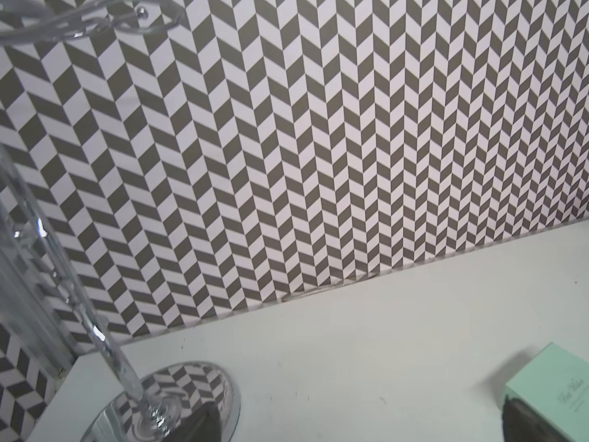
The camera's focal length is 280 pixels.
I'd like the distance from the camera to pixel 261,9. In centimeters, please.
Roughly 36.3 cm
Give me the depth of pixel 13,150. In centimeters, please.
Roughly 38.2 cm
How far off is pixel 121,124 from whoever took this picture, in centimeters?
Roughly 38.5 cm
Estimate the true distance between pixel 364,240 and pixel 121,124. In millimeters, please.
Roughly 386 mm
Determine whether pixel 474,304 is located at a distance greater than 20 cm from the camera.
Yes
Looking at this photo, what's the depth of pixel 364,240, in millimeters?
Roughly 511 mm
